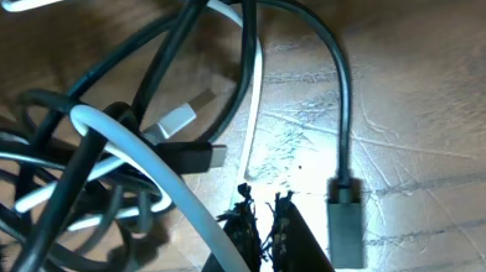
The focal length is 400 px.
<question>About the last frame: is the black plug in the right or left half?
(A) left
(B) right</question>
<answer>B</answer>
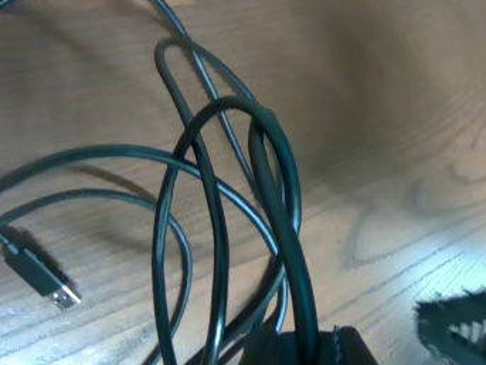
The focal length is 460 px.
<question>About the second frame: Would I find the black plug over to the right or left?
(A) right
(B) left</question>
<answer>B</answer>
